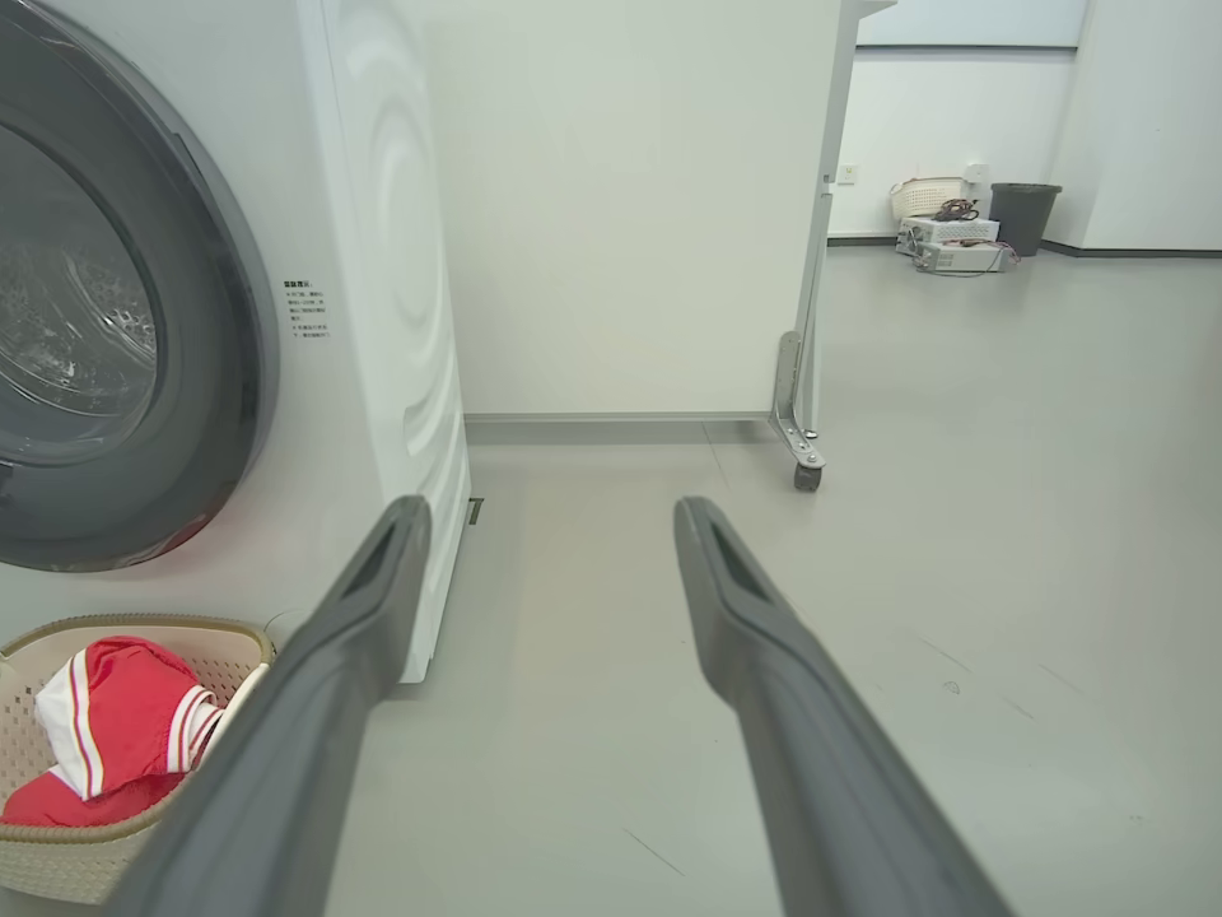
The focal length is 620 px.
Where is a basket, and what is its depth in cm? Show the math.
Position in the image: (920, 195)
Opposite edges: (891, 201), (965, 190)
Apparent size = sqrt((965 - 891)^2 + (201 - 190)^2) = 75 px
True size: about 30.8 cm
Distance from the camera = focal length * true size / apparent size = 620 * 30.8 / 75 = 254.6 cm
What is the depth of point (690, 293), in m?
1.015
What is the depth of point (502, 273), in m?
1.014
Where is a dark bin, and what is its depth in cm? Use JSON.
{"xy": [1022, 201], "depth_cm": 247.6}
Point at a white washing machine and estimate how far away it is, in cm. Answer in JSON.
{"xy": [84, 284], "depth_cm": 49.9}
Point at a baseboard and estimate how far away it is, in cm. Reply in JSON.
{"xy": [1057, 246], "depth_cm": 251.7}
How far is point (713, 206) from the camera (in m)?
0.941
